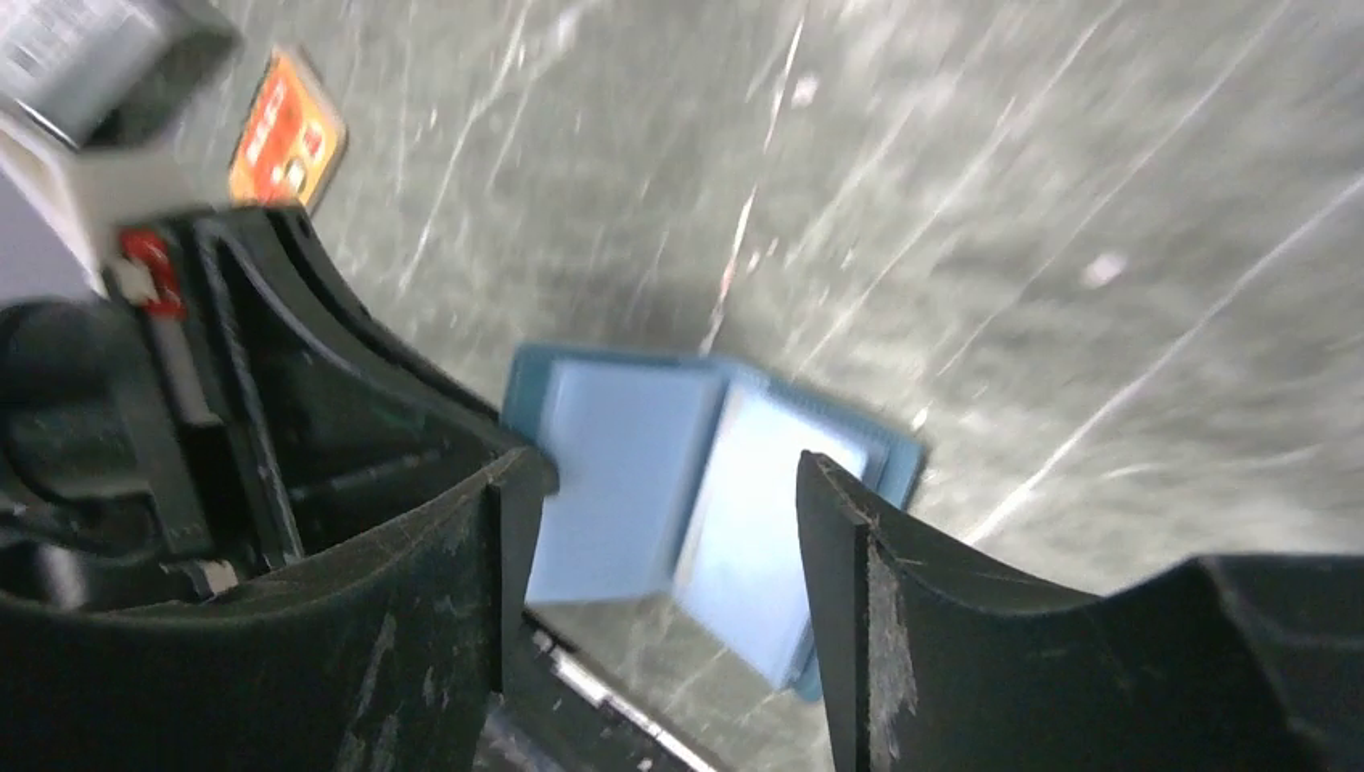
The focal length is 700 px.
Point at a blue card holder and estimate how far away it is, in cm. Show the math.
Position in the image: (674, 435)
Endpoints: (655, 591), (735, 362)
Apparent size = sqrt((735 - 655)**2 + (591 - 362)**2) = 243 px
Actual size ~ 9.3 cm
Distance = focal length * actual size / apparent size = 700 * 9.3 / 243 = 26.8 cm
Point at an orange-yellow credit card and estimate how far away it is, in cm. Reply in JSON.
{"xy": [291, 145], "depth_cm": 41.1}
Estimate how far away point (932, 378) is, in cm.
22.3
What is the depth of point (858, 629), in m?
0.094
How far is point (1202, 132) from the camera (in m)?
0.178
